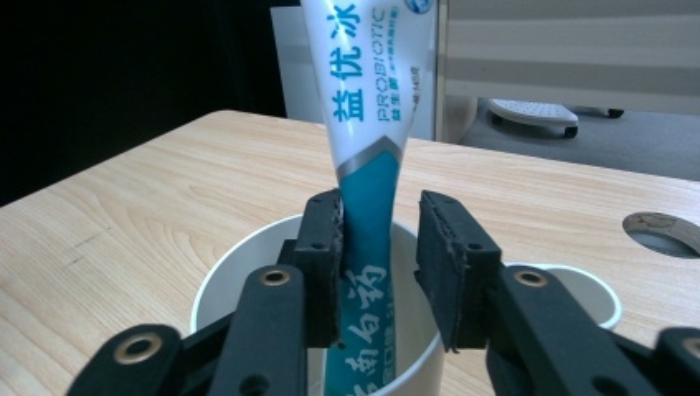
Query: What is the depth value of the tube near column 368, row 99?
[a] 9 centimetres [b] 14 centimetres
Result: [a]
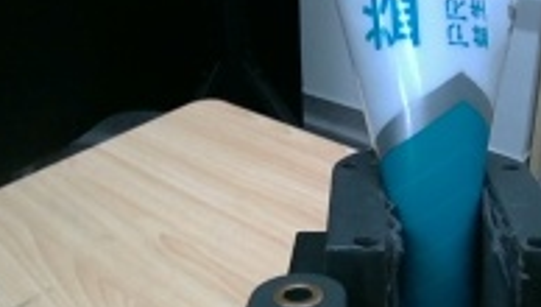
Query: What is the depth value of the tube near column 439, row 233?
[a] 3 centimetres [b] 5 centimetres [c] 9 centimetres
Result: [c]
